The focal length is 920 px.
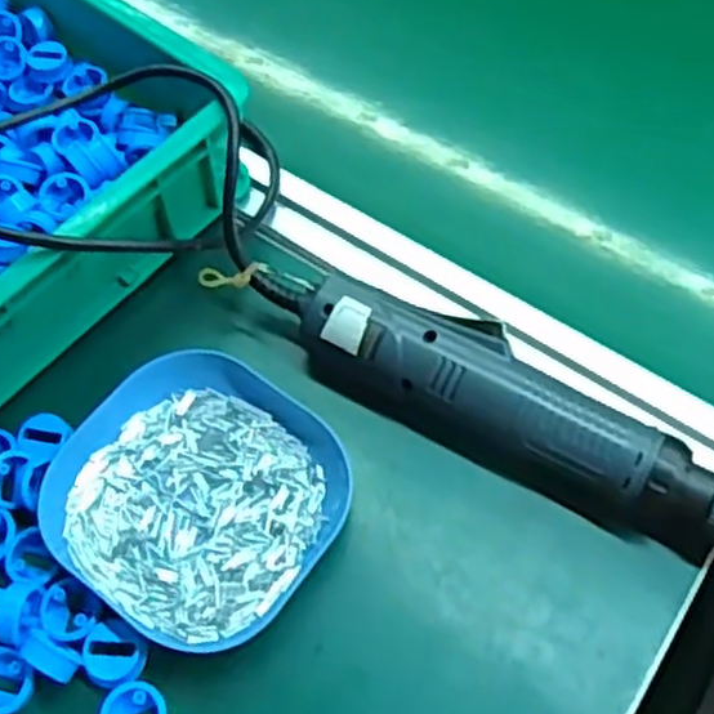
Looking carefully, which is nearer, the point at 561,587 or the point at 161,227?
the point at 561,587

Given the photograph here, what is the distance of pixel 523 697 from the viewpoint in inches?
16.04

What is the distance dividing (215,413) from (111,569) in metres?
0.089

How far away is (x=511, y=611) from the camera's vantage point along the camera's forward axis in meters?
0.424

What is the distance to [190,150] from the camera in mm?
457

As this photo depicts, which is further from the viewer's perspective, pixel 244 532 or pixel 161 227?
pixel 161 227

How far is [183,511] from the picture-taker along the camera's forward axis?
17.30 inches

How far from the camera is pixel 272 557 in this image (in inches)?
16.64

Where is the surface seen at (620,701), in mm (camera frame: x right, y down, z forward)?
(106, 139, 403)

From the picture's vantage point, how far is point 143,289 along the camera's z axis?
50.1 centimetres

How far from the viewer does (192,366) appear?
467mm

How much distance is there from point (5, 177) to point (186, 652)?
0.268 meters

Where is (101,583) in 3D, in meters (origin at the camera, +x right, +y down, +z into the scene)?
(-0.117, 0.100, 0.418)

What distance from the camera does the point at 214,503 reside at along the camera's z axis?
17.36 inches

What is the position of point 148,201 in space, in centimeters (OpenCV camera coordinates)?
(-11.0, -8.2, 46.6)

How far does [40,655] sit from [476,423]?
0.716 feet

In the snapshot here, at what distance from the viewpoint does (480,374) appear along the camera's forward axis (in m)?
0.433

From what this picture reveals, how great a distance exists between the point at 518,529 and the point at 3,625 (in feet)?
0.764

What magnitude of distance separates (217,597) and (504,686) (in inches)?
5.03

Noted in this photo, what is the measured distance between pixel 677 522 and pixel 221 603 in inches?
7.99
